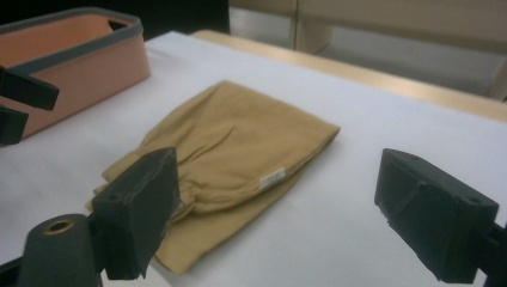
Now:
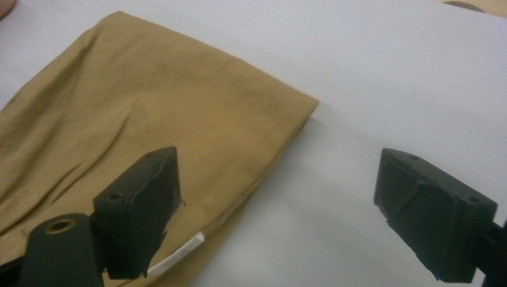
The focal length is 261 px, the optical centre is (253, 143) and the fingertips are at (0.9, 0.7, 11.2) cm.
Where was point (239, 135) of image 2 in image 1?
[296, 140]
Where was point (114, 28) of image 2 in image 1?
[226, 85]
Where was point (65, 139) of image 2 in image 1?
[196, 133]
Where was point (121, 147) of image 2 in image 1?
[228, 141]
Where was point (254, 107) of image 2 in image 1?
[305, 127]
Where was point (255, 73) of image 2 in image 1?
[305, 112]
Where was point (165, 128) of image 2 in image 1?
[253, 135]
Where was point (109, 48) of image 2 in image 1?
[223, 95]
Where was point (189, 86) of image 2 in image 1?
[267, 117]
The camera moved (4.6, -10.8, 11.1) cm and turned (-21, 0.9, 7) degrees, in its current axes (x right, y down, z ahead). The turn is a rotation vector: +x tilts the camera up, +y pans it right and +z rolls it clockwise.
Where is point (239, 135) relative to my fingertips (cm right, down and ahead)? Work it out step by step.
Match in image 1: (296, 140)
Lens distortion: small
With the camera's turn undone = (296, 140) rotated by (21, -0.9, -7) degrees = (288, 34)
Parallax in y = 34 − 135 = -101 px
Pixels from centre = 34 − 143 = -109 px
Depth = (focal length × move down − pixels from centre × move ahead) / parallax = (261 × (-10.8) − (-109) × 11.1) / (-101) = (-2818.8 − (-1209.9)) / (-101) = -1608.9 / (-101) = 15.9 cm
Right of the camera = (x − centre x) × depth / focal length = (239 − 253) × 15.9 / 261 = -0.9 cm
Down from the camera = (y − centre y) × depth / focal length = (135 − 143) × 15.9 / 261 = -0.5 cm
Offset = (right, down, depth) − fingertips = (-0.9, -0.5, 15.9) − (0.9, 0.7, 11.2) = (-1.8, -1.2, 4.7) cm
If I closed now, would that point be between the fingertips? no
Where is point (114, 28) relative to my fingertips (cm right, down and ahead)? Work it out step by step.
Match in image 1: (226, 85)
Lens distortion: small
With the camera's turn undone = (226, 85) rotated by (21, -0.9, -7) degrees = (202, -25)
Parallax in x = 202 − 114 = 88 px
Pixels from centre = 202 − 253 = -51 px
Depth = (focal length × move right − pixels from centre × move ahead) / parallax = (261 × 4.6 − (-51) × 11.1) / 88 = (1200.6 − (-566.1)) / 88 = 1766.7 / 88 = 20.1 cm
Right of the camera ≈ -10.8 cm
Down from the camera ≈ -9.0 cm
Offset = (right, down, depth) − fingertips = (-10.8, -9.0, 20.1) − (0.9, 0.7, 11.2) = (-11.7, -9.7, 8.9) cm
If I closed now, would that point be between the fingertips? no
